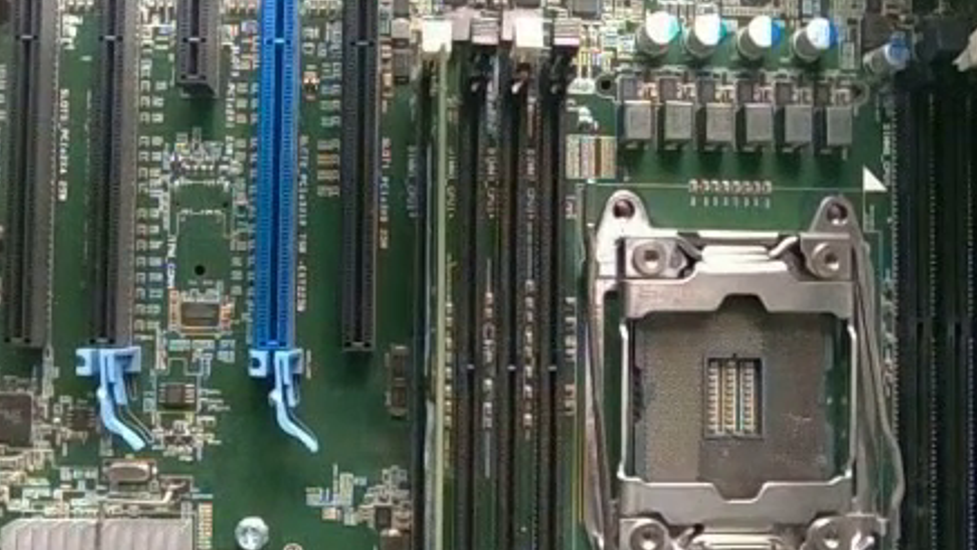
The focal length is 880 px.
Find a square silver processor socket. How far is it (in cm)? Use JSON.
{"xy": [734, 401], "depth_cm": 22.5}
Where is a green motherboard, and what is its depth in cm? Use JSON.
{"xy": [255, 466], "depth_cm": 22.2}
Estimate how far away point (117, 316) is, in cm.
21.3
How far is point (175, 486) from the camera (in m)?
0.219
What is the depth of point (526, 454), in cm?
22.2
